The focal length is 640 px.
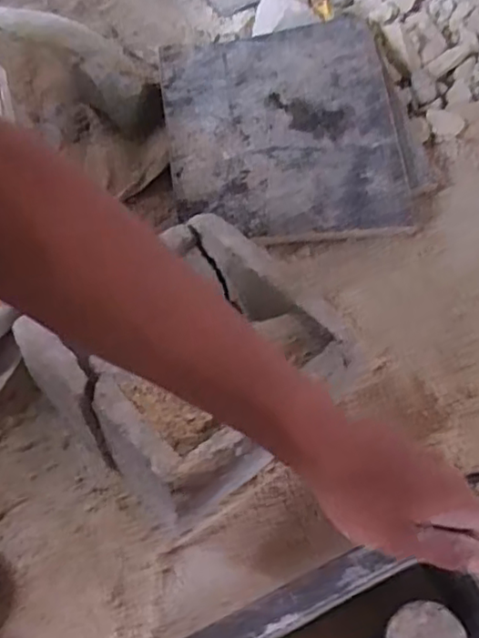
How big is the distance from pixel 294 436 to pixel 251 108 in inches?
18.84

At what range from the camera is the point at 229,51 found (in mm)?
737

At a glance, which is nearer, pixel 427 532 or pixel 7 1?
pixel 427 532

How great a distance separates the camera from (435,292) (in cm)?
64.6

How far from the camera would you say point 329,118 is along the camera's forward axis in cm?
71.0

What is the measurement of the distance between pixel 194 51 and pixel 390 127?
0.237 metres

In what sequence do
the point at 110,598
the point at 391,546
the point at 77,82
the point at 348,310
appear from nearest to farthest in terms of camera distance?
the point at 391,546 < the point at 110,598 < the point at 348,310 < the point at 77,82

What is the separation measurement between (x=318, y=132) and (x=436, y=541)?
1.539 ft

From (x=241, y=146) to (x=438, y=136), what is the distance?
247 millimetres

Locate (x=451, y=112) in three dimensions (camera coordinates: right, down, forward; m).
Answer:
(0.259, -0.253, 0.783)

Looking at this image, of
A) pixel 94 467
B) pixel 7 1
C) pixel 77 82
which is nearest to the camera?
pixel 94 467

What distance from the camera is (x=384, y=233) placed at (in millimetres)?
680

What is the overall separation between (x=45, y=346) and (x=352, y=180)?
1.219ft

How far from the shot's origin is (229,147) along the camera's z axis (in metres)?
0.687

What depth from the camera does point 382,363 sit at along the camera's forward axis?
0.595 m

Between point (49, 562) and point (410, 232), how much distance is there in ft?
1.551

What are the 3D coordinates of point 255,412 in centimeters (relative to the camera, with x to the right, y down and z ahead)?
(0.8, 4.7, 32.2)

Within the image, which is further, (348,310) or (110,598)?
(348,310)

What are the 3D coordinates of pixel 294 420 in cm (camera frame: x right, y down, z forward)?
(2.8, 5.2, 32.5)

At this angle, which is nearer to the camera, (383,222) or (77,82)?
(383,222)

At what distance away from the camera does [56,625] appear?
46.4cm

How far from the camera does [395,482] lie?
0.349m

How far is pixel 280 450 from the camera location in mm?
338
